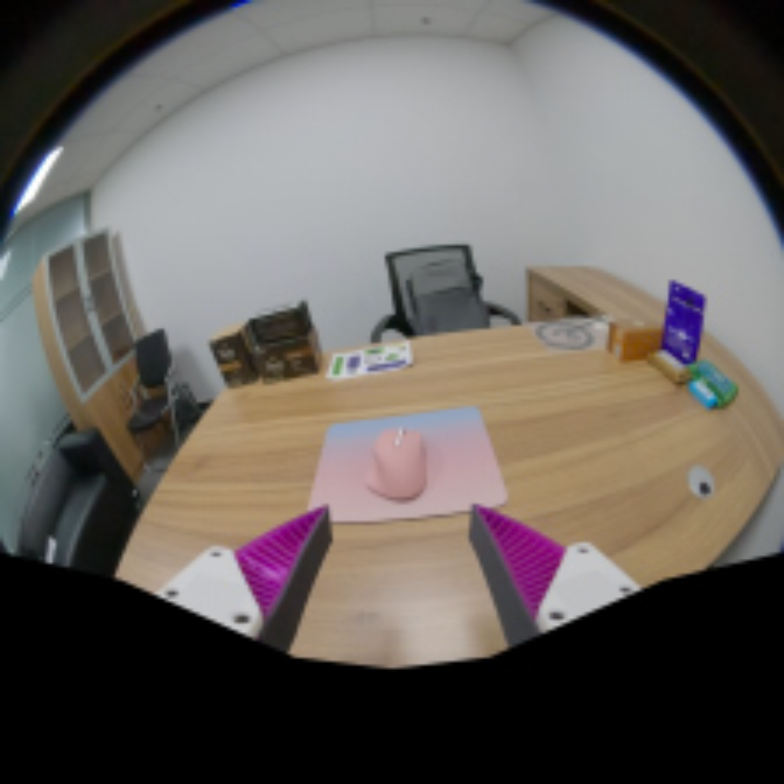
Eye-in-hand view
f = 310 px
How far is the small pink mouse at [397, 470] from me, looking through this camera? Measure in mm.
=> 382 millimeters.
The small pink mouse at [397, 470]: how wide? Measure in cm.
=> 6.9 centimeters.
